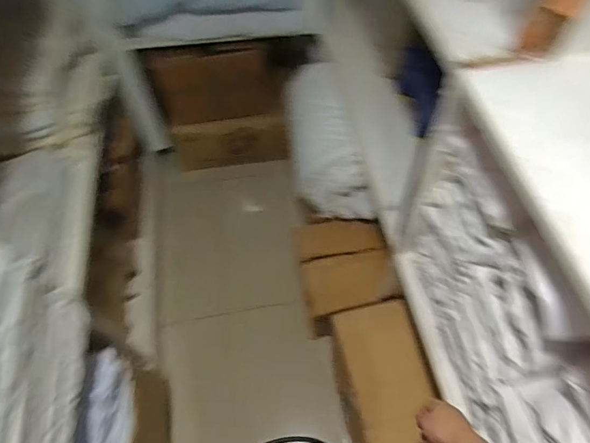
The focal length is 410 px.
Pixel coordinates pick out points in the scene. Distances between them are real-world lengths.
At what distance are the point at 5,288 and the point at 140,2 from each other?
0.993 meters

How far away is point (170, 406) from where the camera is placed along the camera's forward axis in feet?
4.215

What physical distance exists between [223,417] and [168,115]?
43.49 inches

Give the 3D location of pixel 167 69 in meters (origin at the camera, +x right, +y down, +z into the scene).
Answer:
(-0.447, -0.537, 1.491)

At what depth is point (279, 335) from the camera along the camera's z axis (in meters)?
1.382

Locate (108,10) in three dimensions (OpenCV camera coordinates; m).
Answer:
(-0.547, -0.622, 1.259)

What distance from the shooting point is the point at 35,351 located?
710 millimetres

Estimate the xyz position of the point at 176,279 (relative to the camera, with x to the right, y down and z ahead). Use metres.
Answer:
(-0.407, 0.203, 1.461)

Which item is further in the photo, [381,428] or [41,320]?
[381,428]

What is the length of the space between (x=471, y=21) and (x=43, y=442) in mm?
911

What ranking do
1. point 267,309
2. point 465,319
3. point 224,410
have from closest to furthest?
point 465,319 < point 224,410 < point 267,309

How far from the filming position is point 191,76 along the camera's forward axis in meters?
1.527

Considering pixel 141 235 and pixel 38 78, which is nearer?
pixel 38 78

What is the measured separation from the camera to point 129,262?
1.415m

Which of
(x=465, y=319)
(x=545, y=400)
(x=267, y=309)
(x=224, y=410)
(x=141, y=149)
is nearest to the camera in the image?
(x=545, y=400)

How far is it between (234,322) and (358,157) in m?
0.695

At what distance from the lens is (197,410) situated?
1281mm

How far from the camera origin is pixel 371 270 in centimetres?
127.1

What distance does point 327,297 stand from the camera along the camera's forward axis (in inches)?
52.57

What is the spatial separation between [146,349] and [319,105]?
97.5 cm

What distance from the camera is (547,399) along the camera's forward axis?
0.533 meters

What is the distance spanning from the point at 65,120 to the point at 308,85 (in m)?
0.742

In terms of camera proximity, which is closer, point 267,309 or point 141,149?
point 267,309
